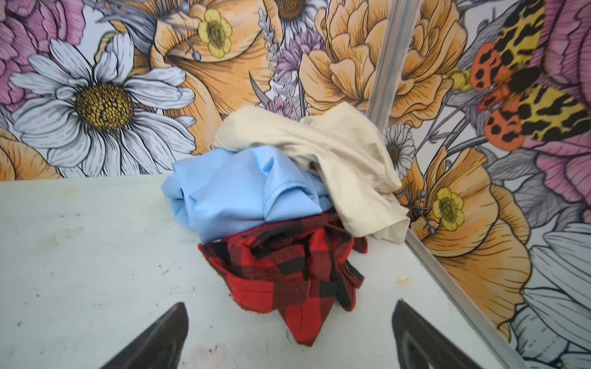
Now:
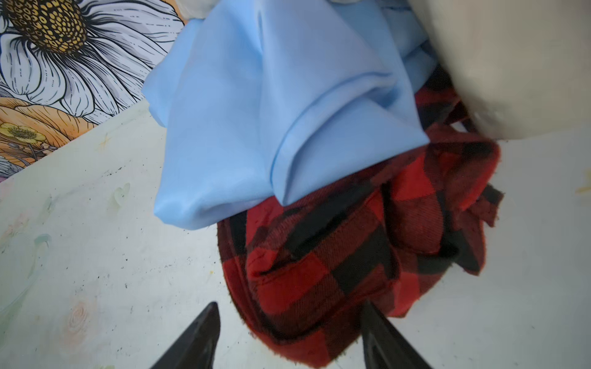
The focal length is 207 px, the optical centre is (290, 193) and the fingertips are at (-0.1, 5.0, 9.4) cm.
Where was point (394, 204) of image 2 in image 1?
[309, 251]
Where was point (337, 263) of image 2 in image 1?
[280, 262]
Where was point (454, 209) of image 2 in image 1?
[336, 260]
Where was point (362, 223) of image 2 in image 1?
[293, 251]
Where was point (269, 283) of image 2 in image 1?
[248, 252]
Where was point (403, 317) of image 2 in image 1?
[310, 346]
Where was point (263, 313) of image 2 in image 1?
[241, 267]
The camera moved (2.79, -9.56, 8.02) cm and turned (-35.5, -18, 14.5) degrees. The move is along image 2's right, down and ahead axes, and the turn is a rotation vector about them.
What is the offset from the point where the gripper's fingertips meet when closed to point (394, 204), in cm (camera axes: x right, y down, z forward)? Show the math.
Same point in image 1: (309, 251)
Lens distortion: small
With the camera's turn undone = (309, 251) rotated by (35.5, 18, -14.5) degrees = (381, 100)
Shift in y = 100 - 204 = -104 px
Pixels from centre = 100 - 193 = -93 px
Depth = (focal length · move down - pixels from centre · move ahead) / shift = (207 · (-9.56) - (-93) · 8.02) / (-104) = (-1978.92 - (-745.86)) / (-104) = -1233.06 / (-104) = 11.9 cm
Right of the camera = (x - centre x) · depth / focal length = (394 - 290) · 11.9 / 207 = 6.0 cm
Down from the camera = (y - centre y) · depth / focal length = (204 - 193) · 11.9 / 207 = 0.6 cm
From the fingertips = (right, down, depth) - fingertips = (6.0, 0.6, 11.9) - (-0.1, 5.0, 9.4) = (6.1, -4.4, 2.5) cm
Would the fingertips close on that exact spot? no
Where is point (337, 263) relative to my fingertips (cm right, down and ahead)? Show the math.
Same point in image 1: (280, 262)
Lens distortion: small
With the camera's turn undone = (280, 262) rotated by (35.5, 18, -14.5) degrees = (349, 121)
Shift in y = 121 - 263 = -142 px
Pixels from centre = 121 - 193 = -72 px
Depth = (focal length · move down - pixels from centre · move ahead) / shift = (207 · (-9.56) - (-72) · 8.02) / (-142) = (-1978.92 - (-577.44)) / (-142) = -1401.48 / (-142) = 9.9 cm
Right of the camera ≈ 2.2 cm
Down from the camera ≈ 3.1 cm
From the fingertips = (right, down, depth) - fingertips = (2.2, 3.1, 9.9) - (-0.1, 5.0, 9.4) = (2.3, -1.9, 0.5) cm
Would the fingertips close on that exact spot? maybe
